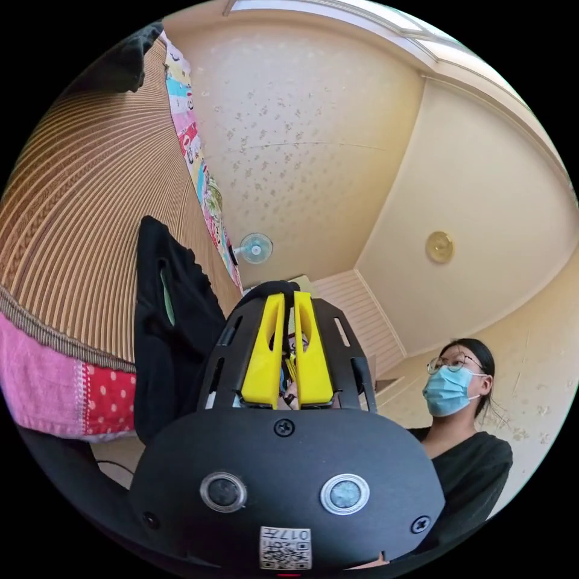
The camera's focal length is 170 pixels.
Q1. Which object has the greater depth, point (x=205, y=180) or point (x=410, y=165)?
A1. point (x=410, y=165)

Q2. Depth reading at point (x=291, y=206)?
A2. 1.95 metres

Q3. Distance of point (x=411, y=199) from the lens?
A3. 1.72 metres

Q4. For this image, is point (x=391, y=180) less than 5 metres away from the camera? Answer yes or no.
A4. yes

